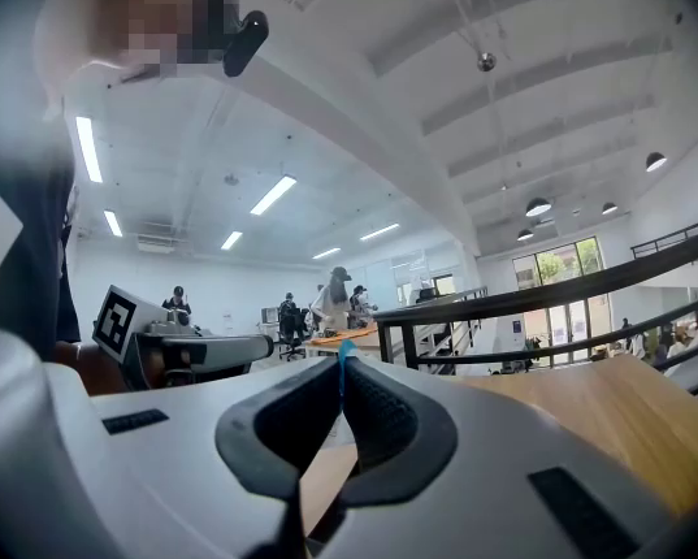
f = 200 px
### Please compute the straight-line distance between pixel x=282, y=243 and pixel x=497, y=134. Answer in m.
7.16

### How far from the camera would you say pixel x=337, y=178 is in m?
4.06

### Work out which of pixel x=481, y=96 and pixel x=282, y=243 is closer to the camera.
pixel x=481, y=96

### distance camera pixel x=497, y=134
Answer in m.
2.82

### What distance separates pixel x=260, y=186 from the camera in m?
3.86

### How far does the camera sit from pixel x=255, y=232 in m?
6.00

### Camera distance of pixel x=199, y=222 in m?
4.63

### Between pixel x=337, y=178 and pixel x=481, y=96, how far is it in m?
3.22

